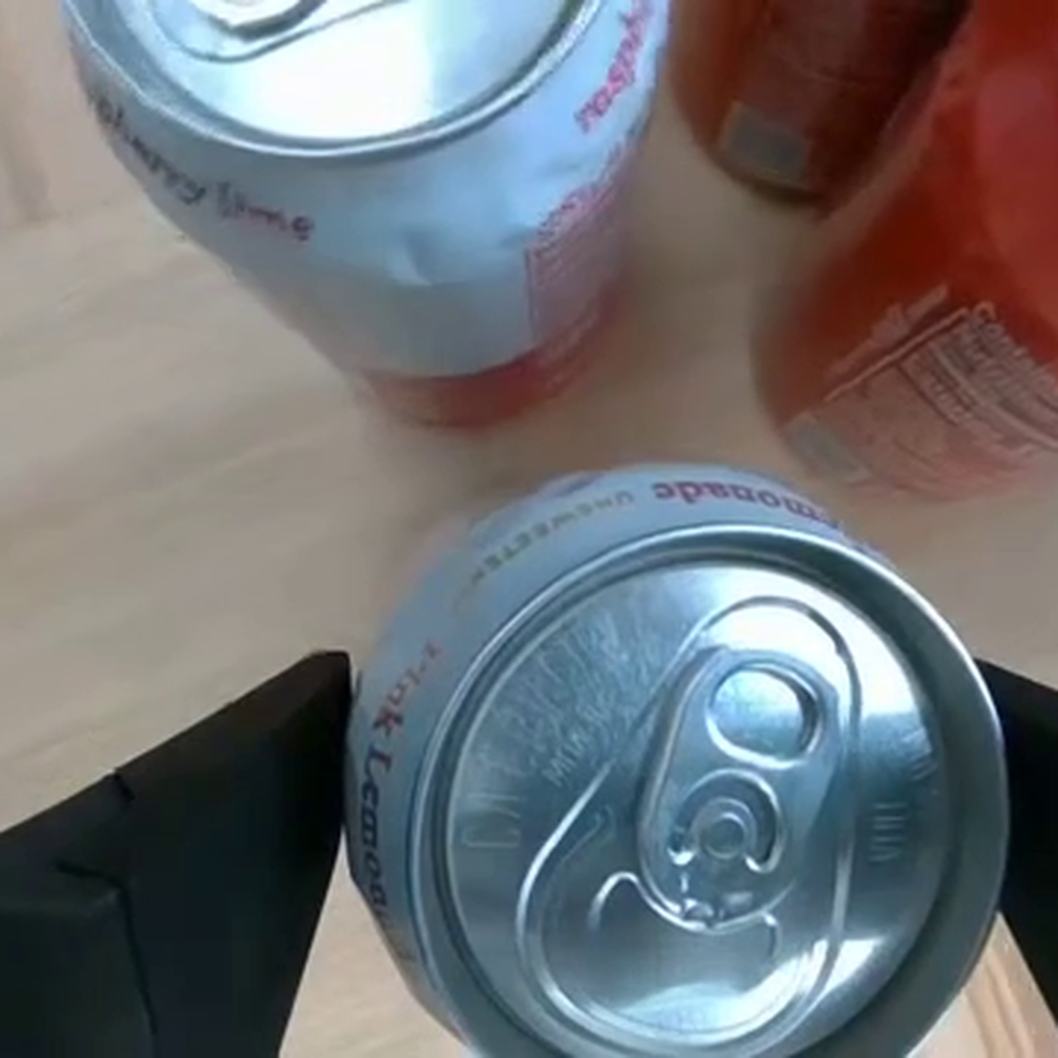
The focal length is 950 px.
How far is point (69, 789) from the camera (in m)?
0.202
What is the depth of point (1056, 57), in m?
0.090
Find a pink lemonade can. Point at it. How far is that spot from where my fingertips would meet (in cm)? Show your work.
Where the fingertips would meet: at (671, 690), depth ~ 10.9 cm
Pink lemonade can: at (683, 756), depth ~ 8.1 cm
Forward = object depth - fingertip depth = 8.1 - 10.9 = -2.8 cm
Right of the fingertips ~ -0.2 cm
Down from the fingertips ~ 0.1 cm
Total distance = sqrt(forward**2 + right**2 + down**2) = sqrt((-2.8)**2 + (-0.2)**2 + 0.1**2) = 2.8 cm
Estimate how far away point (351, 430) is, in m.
0.207
